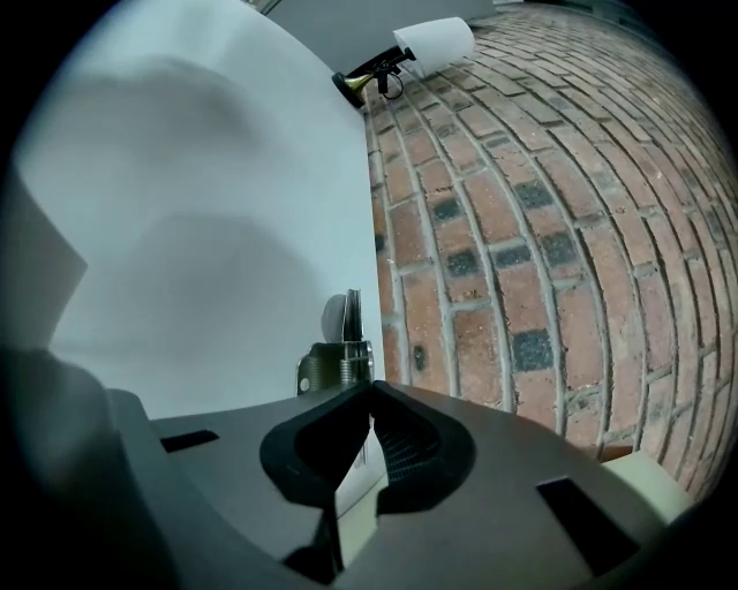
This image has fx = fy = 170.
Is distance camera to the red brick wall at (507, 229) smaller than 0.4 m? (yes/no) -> Yes
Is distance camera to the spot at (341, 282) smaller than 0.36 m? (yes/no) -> Yes
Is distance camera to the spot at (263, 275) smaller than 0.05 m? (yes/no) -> No
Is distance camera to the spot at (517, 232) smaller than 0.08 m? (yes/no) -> No
